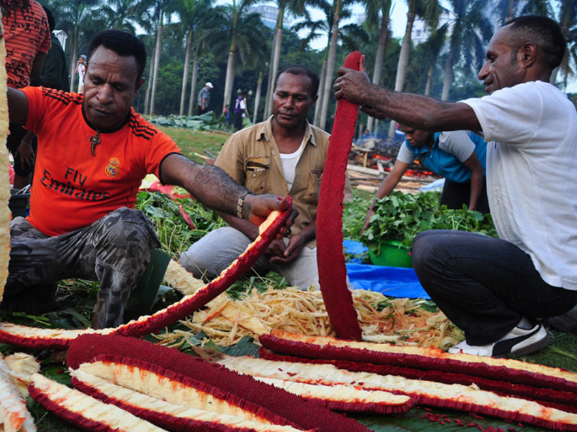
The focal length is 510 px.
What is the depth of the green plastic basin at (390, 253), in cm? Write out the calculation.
Opposite edges: (368, 252), (410, 255)
Real size ≈ 38.3 cm
Size in pixels = √((410 - 368)² + (255 - 252)²) = 42 px
Depth = focal length · real size / size in pixels = 510 · 38.3 / 42 = 465.1 cm
